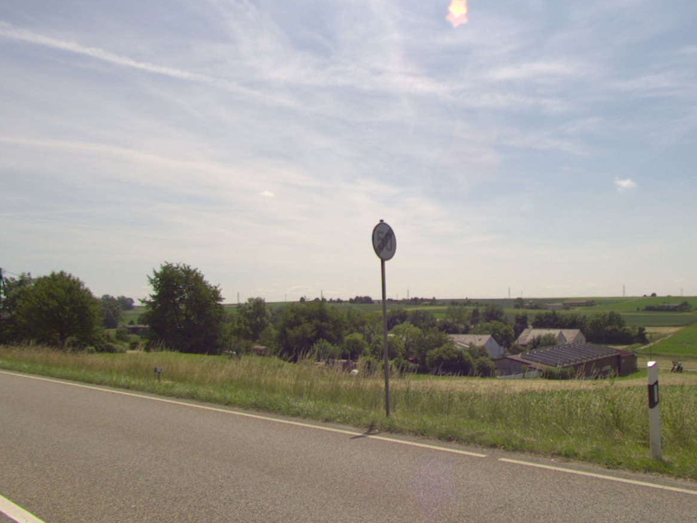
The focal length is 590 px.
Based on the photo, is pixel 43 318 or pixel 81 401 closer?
pixel 81 401

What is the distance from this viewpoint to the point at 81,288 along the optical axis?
63337mm

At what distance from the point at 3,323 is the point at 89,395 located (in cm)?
6924

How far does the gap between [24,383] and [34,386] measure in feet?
4.30

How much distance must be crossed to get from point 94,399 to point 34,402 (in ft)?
3.38

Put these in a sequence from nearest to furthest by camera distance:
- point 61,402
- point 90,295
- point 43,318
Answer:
1. point 61,402
2. point 43,318
3. point 90,295

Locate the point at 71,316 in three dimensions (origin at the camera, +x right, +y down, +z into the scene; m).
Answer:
(-27.86, 5.43, 61.49)

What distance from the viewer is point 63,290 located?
205 ft

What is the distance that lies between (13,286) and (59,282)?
49.8ft

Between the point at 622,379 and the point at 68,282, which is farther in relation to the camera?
the point at 68,282

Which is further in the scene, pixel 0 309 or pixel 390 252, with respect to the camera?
pixel 0 309

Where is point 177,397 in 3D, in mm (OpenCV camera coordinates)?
(-3356, 2604, 11800)

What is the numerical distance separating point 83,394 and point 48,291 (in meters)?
57.0

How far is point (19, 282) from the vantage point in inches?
2940

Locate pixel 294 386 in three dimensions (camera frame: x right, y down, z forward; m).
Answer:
(-1.17, 2.69, 13.09)

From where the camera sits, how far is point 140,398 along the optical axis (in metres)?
11.8

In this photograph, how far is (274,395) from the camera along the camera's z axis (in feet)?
42.8

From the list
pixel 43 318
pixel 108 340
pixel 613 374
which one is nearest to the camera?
pixel 613 374

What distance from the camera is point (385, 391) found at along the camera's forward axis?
38.2 feet

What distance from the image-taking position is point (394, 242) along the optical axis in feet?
31.6

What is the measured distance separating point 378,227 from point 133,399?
20.0ft

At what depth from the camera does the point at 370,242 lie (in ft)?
29.5

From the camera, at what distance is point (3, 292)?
72.1 meters
